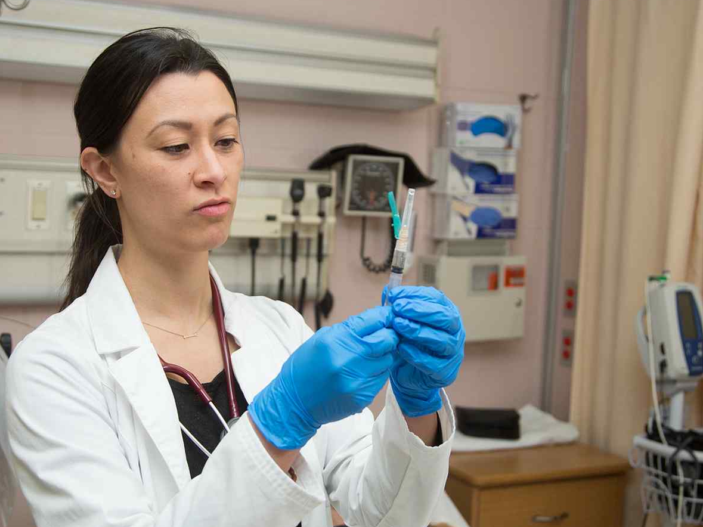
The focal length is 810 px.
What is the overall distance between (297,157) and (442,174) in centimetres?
59

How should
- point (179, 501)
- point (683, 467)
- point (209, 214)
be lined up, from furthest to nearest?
point (683, 467), point (209, 214), point (179, 501)

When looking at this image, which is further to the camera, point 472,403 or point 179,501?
point 472,403

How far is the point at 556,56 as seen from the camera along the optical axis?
344 cm

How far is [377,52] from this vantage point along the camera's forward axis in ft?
9.32

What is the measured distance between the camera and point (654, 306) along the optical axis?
104 inches

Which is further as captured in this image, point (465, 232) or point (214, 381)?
point (465, 232)

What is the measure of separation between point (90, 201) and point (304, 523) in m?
0.67

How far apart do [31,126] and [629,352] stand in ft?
7.13

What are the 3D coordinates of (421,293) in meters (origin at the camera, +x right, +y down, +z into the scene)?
(0.09, 0.04, 1.08)

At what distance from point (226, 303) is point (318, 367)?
447 mm

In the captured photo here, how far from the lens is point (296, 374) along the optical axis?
1.00 meters

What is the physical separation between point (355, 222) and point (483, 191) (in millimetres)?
546

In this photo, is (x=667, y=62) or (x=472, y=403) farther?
(x=472, y=403)

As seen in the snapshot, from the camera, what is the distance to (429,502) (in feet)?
3.92

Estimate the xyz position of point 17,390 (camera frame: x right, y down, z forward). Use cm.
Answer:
(-45, 17, 110)

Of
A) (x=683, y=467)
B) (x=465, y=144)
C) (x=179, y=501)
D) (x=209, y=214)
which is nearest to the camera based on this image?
(x=179, y=501)

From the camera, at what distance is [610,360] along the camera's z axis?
3049 millimetres

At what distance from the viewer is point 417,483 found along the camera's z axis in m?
1.17

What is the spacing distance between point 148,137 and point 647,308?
6.51 feet

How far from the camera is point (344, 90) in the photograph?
9.06ft

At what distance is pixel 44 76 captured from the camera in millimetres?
2424

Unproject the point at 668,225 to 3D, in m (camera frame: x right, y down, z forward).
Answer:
(1.07, -0.13, 2.77)
